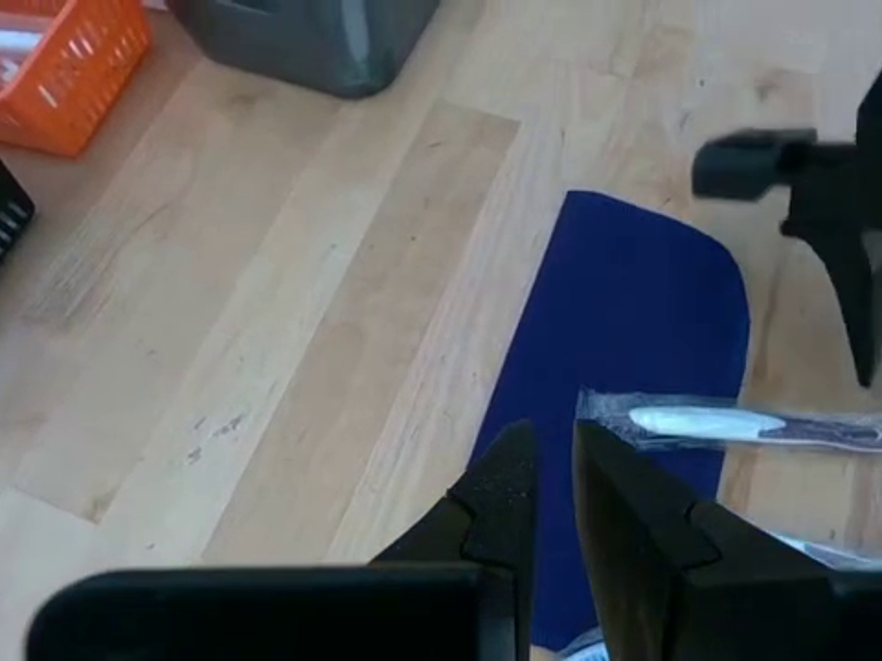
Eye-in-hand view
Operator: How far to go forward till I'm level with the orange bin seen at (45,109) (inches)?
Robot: 8 inches.
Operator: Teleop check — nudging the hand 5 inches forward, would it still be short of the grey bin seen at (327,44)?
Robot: Yes.
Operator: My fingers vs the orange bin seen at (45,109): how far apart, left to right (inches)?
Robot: Left 9 inches.
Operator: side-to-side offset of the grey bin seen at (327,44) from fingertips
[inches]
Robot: Left 4 inches.
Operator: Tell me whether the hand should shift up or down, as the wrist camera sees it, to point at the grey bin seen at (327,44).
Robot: Up.
